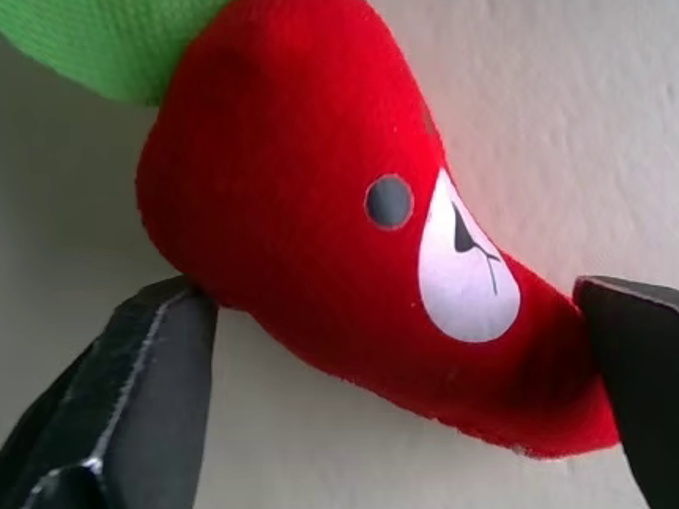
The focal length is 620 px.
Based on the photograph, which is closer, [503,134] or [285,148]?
[285,148]

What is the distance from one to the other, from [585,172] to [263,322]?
0.066m

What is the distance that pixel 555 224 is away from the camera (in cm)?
11.5

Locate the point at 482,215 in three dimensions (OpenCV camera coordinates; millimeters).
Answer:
(27, -7, 114)

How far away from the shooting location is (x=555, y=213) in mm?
115

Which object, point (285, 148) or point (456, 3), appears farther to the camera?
point (456, 3)

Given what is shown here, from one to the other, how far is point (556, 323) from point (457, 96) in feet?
0.146

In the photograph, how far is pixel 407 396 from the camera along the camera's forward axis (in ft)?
0.312

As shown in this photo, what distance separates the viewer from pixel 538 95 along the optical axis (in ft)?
0.370

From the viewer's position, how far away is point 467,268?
90mm

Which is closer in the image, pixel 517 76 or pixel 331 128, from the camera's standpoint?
pixel 331 128

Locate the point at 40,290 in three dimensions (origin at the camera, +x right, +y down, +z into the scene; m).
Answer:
(-0.054, 0.006, 0.112)

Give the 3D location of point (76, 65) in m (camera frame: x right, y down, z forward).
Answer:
(-0.039, -0.028, 0.090)

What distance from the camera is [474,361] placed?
9.2cm

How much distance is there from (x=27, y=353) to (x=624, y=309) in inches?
3.98

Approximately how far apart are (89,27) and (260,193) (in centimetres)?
3.7

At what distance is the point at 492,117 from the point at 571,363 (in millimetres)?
46

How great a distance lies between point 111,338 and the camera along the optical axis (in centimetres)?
7.3

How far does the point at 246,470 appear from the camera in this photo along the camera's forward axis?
0.383ft

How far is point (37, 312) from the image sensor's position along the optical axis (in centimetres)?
11.3
